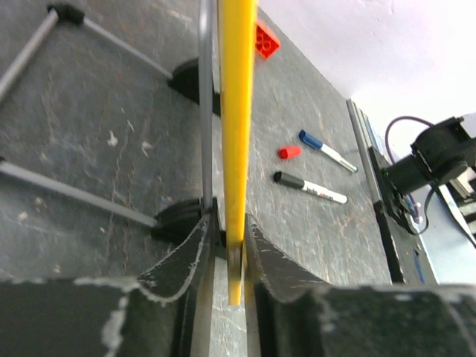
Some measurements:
- Scanning sideways across the image, starting from which edge, right or left, would the blue-capped marker at (326,151) turn up later?
- left
- To put the blue-capped marker at (326,151) at the image centre by turning the camera, should the camera turn left or right?
- right
